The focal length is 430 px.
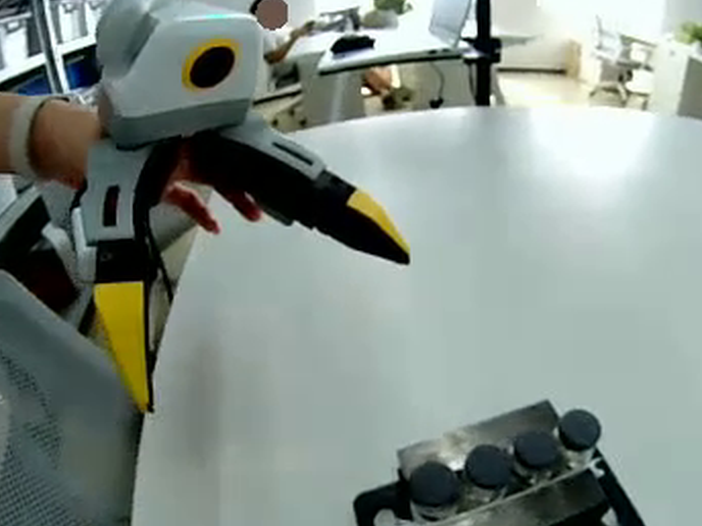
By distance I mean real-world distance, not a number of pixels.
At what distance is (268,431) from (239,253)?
0.215 m

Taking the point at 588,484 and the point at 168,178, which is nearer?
the point at 588,484

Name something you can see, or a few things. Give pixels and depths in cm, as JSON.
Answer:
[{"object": "stopper", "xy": [490, 465], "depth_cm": 14.7}]

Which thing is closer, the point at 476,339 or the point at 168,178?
the point at 168,178

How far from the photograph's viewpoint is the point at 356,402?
0.256m

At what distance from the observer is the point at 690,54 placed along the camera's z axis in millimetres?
2504

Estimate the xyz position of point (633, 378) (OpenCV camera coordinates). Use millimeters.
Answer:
(182, 68, 230)

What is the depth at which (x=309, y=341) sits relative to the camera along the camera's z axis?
1.005 feet

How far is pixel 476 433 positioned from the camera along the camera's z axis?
0.590 ft

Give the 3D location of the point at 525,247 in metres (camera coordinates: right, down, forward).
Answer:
(0.150, -0.018, 0.359)

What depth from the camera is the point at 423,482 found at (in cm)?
14.6

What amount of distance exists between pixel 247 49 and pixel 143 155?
68 millimetres

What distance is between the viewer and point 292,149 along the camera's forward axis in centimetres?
23.9

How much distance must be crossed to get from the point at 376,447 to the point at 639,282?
0.841 ft

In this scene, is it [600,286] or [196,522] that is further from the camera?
[600,286]

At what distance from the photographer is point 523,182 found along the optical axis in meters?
0.460

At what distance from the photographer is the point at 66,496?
0.700 ft

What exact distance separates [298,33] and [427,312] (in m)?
3.276
